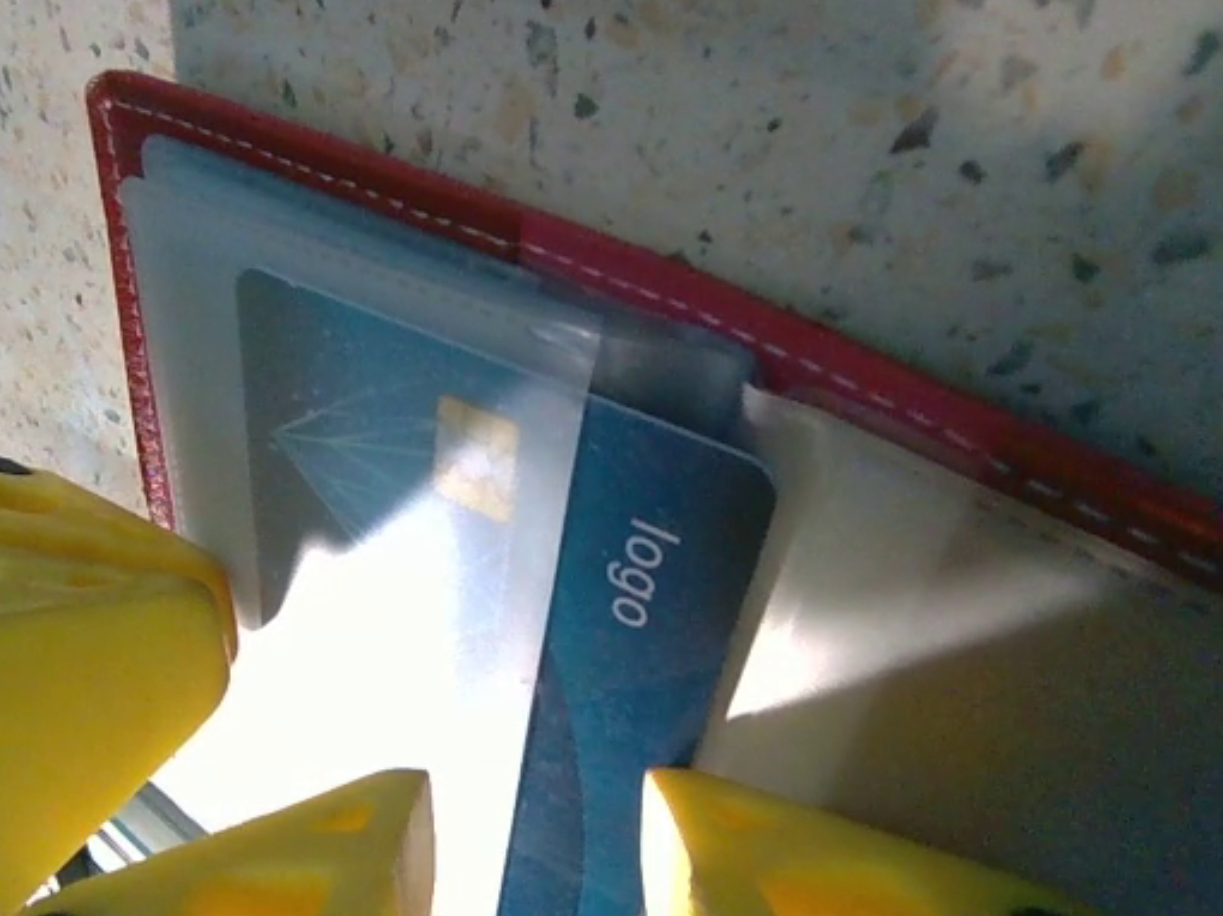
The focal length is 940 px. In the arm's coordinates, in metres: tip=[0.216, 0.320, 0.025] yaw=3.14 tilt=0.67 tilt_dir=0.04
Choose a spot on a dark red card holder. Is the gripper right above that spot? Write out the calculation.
Dark red card holder: pixel (305, 154)
Spot straight below the gripper: (570, 783)
Error right in the picture ≈ -0.035 m
Error up in the picture ≈ 0.059 m
Picture right, in the arm's axes = (cos(yaw), sin(yaw)) = (cos(3.14), sin(3.14)) = (-1.000, 0.002)
Picture up, in the arm's axes = (-sin(yaw), cos(yaw)) = (-0.002, -1.000)
Move = error right * picture right + error up * picture up = -0.035 * (-1.000, 0.002) + 0.059 * (-0.002, -1.000) = (0.035, -0.059) m
Target = tip + move = (0.216, 0.320) + (0.035, -0.059) = (0.251, 0.261) m
Distance to move = sqrt(0.035^2 + (-0.059)^2) = 0.069 m
Lined up (within 0.02 m)? 0.069 >= 0.02, so no
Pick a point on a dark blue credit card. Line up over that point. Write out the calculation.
Dark blue credit card: pixel (653, 576)
Spot straight below the gripper: (570, 783)
Error right in the picture ≈ 0.008 m
Error up in the picture ≈ 0.030 m
Picture right, in the arm's axes = (cos(yaw), sin(yaw)) = (cos(3.14), sin(3.14)) = (-1.000, 0.002)
Picture up, in the arm's axes = (-sin(yaw), cos(yaw)) = (-0.002, -1.000)
Move = error right * picture right + error up * picture up = 0.008 * (-1.000, 0.002) + 0.030 * (-0.002, -1.000) = (-0.008, -0.030) m
Target = tip + move = (0.216, 0.320) + (-0.008, -0.030) = (0.208, 0.290) m
Distance to move = sqrt((-0.008)^2 + (-0.030)^2) = 0.031 m
Lined up already (within 0.02 m)? 0.031 >= 0.02, so no
